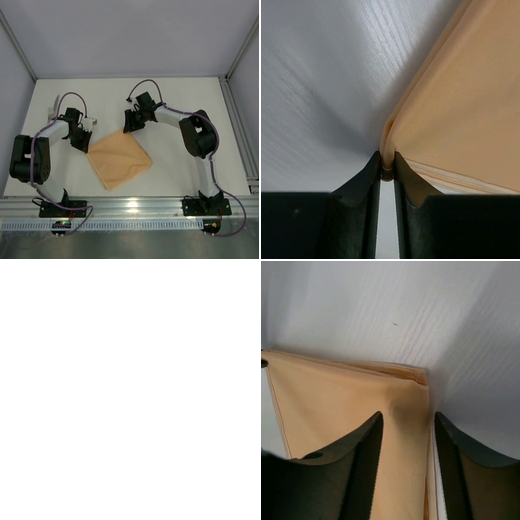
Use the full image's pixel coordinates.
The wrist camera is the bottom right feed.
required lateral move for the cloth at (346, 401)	left
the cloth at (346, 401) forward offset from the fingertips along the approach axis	3.1cm
